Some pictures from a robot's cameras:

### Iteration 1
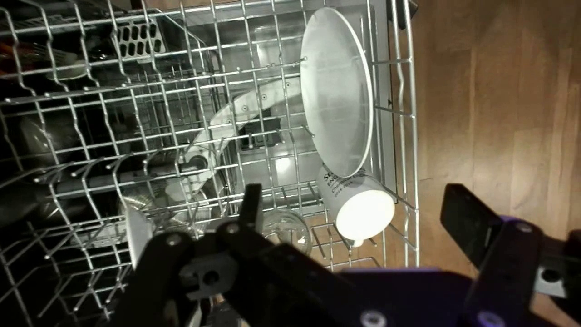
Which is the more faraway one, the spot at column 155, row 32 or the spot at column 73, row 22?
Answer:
spot at column 155, row 32

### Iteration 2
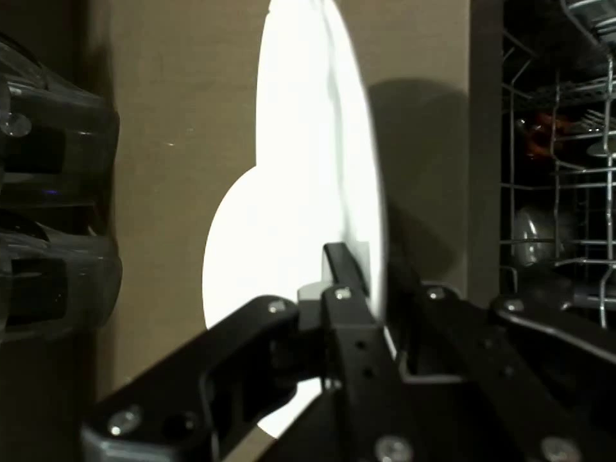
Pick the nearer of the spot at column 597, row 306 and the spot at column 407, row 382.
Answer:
spot at column 407, row 382

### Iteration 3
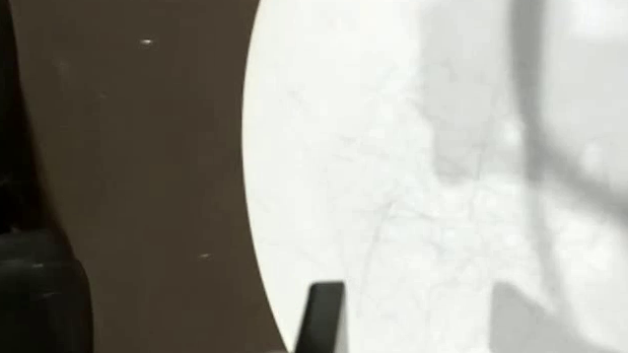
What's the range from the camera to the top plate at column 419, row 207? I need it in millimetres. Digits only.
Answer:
227
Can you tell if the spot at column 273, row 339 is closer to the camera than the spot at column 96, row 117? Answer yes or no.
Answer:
Yes.
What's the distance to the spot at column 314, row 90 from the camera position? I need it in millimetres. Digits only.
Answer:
256
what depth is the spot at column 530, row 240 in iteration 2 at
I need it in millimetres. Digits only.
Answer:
503
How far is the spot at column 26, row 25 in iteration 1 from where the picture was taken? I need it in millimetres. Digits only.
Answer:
438
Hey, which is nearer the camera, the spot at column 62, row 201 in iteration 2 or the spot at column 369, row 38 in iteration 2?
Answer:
spot at column 369, row 38 in iteration 2
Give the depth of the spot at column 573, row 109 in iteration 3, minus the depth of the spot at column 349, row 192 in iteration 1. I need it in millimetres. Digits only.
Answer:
-243
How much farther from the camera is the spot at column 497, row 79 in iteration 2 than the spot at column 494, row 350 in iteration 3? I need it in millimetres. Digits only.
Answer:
68
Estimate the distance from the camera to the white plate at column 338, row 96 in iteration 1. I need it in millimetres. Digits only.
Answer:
399
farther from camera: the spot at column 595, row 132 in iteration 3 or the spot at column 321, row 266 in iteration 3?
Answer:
spot at column 321, row 266 in iteration 3
